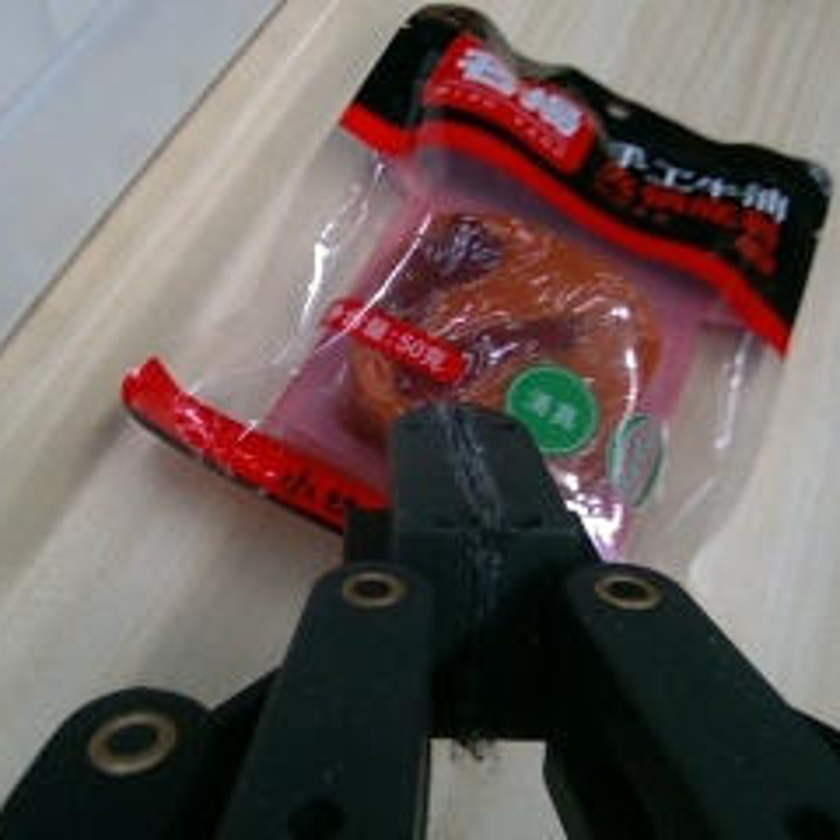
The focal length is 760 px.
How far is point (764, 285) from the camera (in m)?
0.164
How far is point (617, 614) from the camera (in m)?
0.067
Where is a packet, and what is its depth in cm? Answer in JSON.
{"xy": [551, 257], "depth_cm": 15.1}
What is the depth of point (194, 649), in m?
0.135
